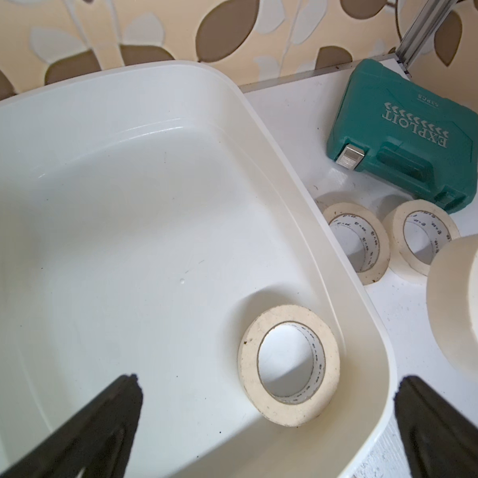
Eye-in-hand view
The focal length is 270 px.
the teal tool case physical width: 237mm
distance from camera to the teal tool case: 426mm
